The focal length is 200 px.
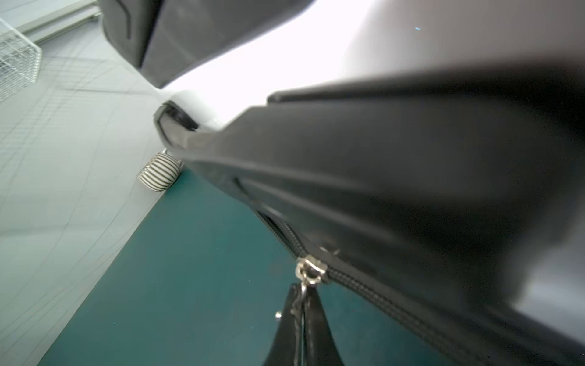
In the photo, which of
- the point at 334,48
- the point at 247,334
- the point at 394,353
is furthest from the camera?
the point at 247,334

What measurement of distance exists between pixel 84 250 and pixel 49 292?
8.9 centimetres

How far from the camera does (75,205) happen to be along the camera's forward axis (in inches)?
19.08

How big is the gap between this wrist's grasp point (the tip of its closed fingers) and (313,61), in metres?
0.090

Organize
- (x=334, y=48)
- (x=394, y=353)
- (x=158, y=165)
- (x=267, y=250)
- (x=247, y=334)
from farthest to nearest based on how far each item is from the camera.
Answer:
1. (x=158, y=165)
2. (x=267, y=250)
3. (x=247, y=334)
4. (x=394, y=353)
5. (x=334, y=48)

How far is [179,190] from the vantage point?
547 millimetres

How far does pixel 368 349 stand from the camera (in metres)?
0.156

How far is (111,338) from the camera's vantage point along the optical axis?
0.325 m

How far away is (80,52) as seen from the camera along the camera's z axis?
48.0cm

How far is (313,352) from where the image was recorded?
2.44 inches

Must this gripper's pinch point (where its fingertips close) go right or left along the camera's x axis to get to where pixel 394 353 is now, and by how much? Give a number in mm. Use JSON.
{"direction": "right", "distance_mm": 72}

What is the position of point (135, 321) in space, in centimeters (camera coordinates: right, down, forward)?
(-24.4, 20.2, 31.7)

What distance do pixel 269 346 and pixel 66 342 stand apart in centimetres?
48.1

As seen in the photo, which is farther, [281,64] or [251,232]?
[251,232]

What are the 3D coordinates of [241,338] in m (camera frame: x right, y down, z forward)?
(-0.053, 0.152, 0.213)

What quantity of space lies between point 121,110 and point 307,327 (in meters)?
0.705

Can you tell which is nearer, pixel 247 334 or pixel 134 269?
pixel 247 334

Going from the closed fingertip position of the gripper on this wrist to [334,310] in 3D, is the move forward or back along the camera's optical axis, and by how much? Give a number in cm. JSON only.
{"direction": "forward", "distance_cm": 8.9}

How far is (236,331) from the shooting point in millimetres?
221

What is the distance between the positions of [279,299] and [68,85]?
2.102 feet

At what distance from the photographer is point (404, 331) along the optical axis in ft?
0.497

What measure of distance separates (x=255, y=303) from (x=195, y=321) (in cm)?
9.4

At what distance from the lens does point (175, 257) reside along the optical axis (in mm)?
366

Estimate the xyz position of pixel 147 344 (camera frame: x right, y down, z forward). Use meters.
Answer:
(-0.195, 0.204, 0.276)

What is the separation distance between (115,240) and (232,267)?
460 mm

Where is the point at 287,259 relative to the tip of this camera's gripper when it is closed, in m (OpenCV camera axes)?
(-0.007, 0.035, 0.147)

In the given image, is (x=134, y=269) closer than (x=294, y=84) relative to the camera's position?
No
